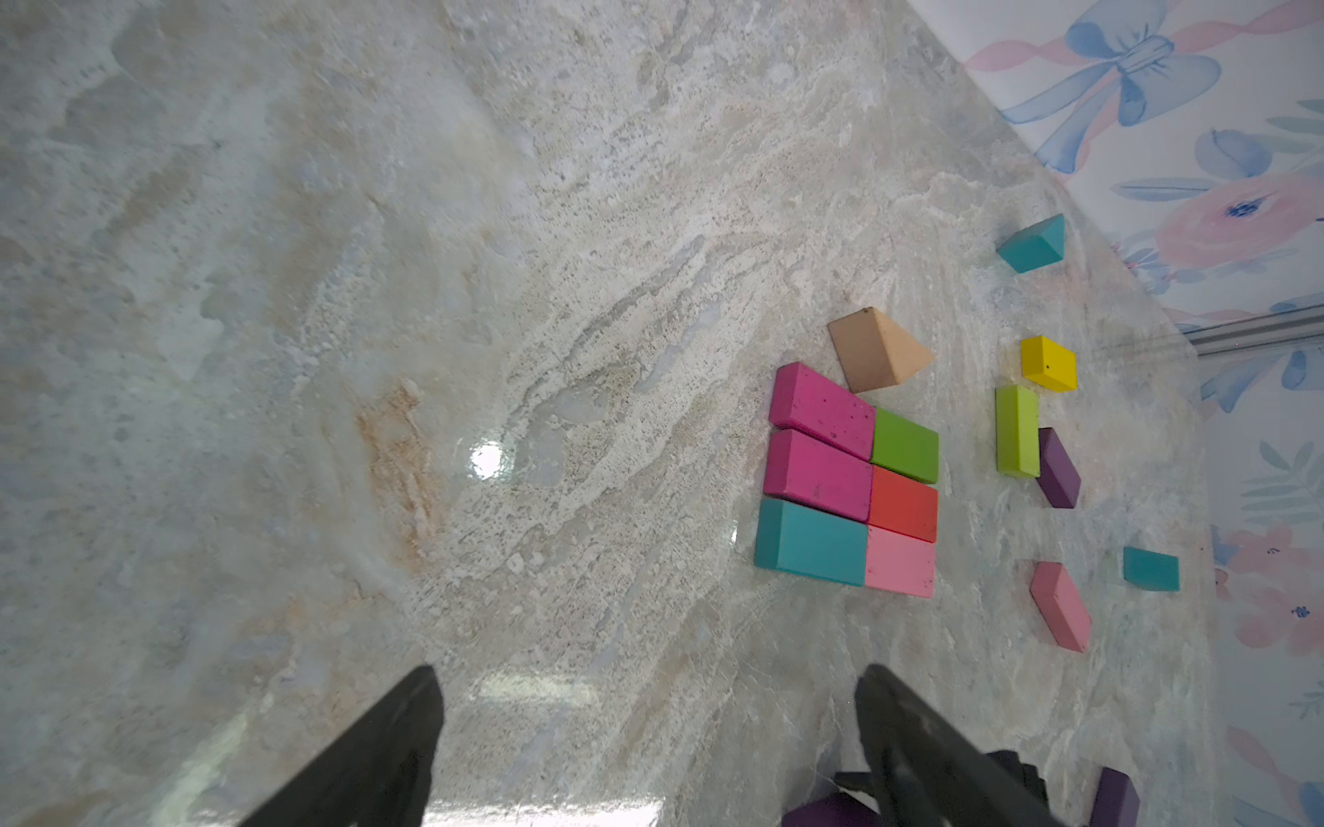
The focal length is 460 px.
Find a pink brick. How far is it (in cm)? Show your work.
Location: (816, 406)
Opposite edges: (815, 437), (835, 384)
Apparent size = √((835 − 815)² + (437 − 384)²) = 57 px
True size ≈ 3.0 cm
Distance from the camera = focal length × true size ÷ apparent size = 460 × 3.0 ÷ 57 = 24.2 cm
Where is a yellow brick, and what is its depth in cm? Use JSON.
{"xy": [1045, 360], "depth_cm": 36.6}
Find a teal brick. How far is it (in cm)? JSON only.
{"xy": [811, 544], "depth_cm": 21.6}
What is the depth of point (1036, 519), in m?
0.360
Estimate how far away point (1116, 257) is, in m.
0.518
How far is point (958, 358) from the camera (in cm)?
32.8
